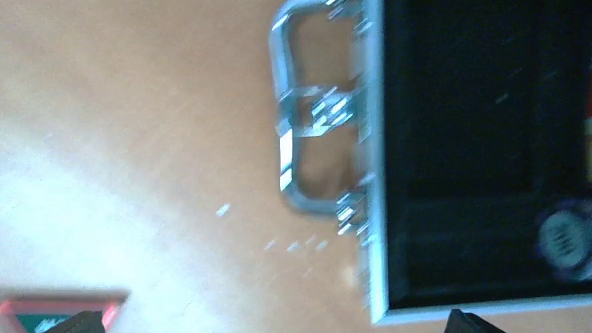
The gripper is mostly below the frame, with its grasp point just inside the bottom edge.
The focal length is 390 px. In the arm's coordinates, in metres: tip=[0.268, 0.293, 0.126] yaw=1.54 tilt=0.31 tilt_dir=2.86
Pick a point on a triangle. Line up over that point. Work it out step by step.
Triangle: at (24, 314)
Where the gripper would land: (261, 224)
Gap right in the image ≈ -0.126 m
Gap up in the image ≈ -0.047 m
Image right, in the arm's axes = (cos(yaw), sin(yaw)) = (cos(1.54), sin(1.54)) = (0.031, 1.000)
Image up, in the arm's axes = (-sin(yaw), cos(yaw)) = (-1.000, 0.031)
Move = gap right × image right + gap up × image up = -0.126 × (0.031, 1.000) + (-0.047) × (-1.000, 0.031) = (0.043, -0.127) m
Target = tip + move = (0.268, 0.293) + (0.043, -0.127) = (0.311, 0.166) m
Length of the move = √(0.043² + (-0.127)²) = 0.134 m
Already lined up (within 0.02 m)? 0.134 ≥ 0.02, so no
